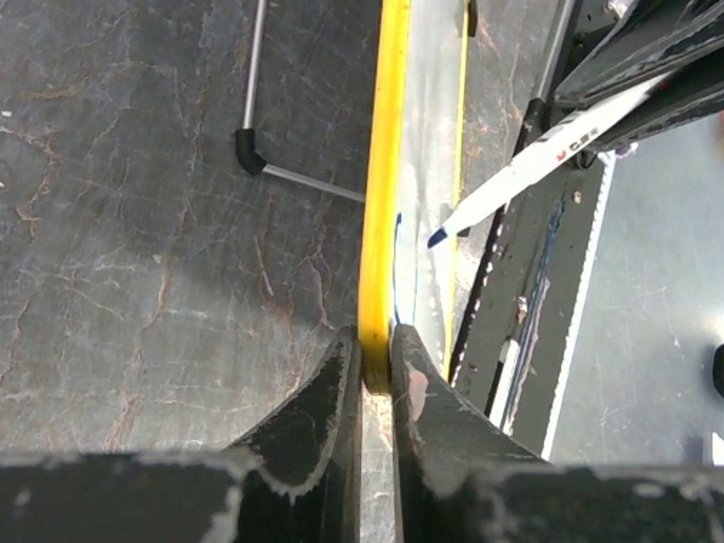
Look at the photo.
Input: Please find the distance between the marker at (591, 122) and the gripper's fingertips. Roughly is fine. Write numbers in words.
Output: Four inches.
